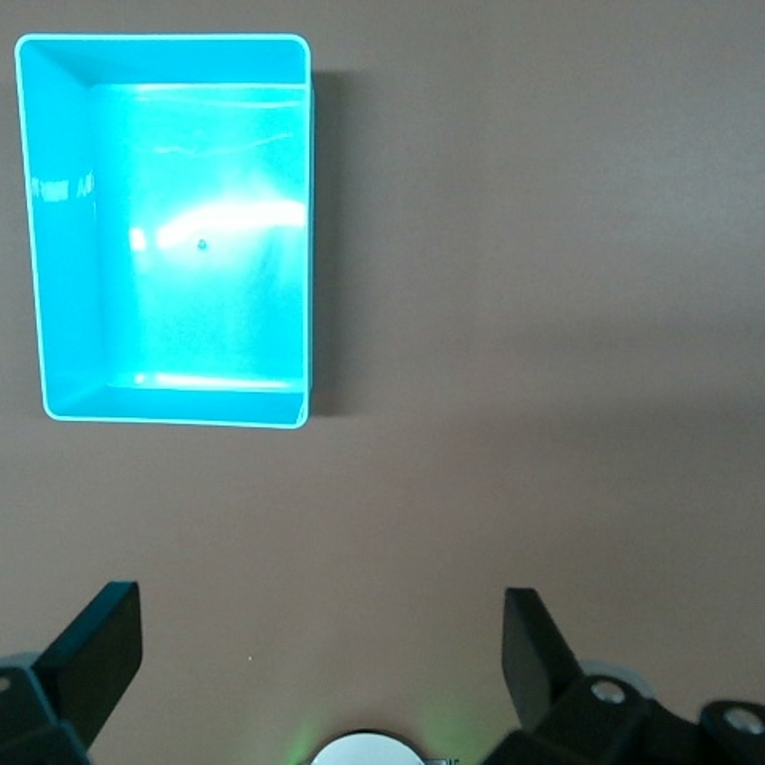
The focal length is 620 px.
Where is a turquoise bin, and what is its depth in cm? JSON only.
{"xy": [168, 142], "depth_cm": 60.0}
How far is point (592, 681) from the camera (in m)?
0.11
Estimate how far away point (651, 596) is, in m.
0.67
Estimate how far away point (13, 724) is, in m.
0.10
